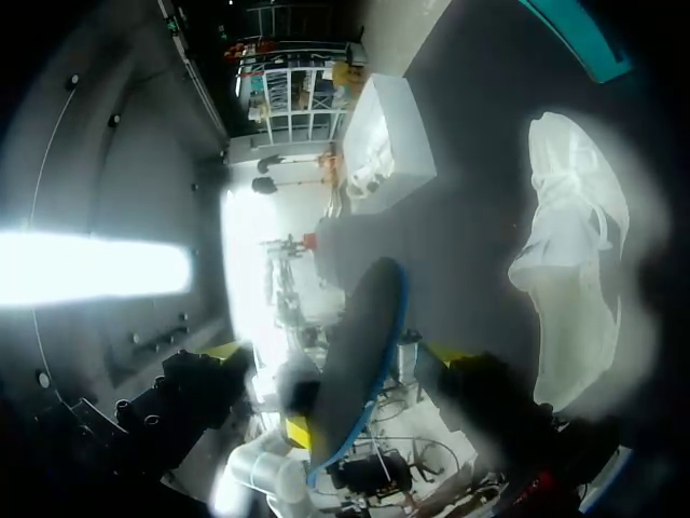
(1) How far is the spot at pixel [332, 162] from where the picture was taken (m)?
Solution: around 4.86 m
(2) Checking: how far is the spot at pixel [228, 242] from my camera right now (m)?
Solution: around 4.50 m
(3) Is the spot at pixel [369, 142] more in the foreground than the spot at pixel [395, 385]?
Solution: yep
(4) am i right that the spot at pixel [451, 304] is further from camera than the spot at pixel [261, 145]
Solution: nope
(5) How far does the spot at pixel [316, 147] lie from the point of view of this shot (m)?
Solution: around 4.79 m
